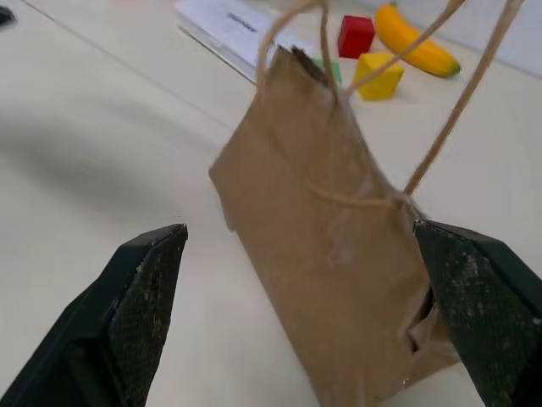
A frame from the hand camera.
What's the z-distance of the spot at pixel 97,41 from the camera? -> 434mm
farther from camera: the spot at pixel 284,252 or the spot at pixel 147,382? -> the spot at pixel 284,252
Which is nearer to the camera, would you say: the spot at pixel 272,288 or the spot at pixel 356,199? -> the spot at pixel 356,199
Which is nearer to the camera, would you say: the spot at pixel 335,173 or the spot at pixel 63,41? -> the spot at pixel 335,173
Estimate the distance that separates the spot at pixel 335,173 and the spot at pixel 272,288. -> 103mm
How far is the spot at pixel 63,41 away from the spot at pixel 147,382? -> 494mm
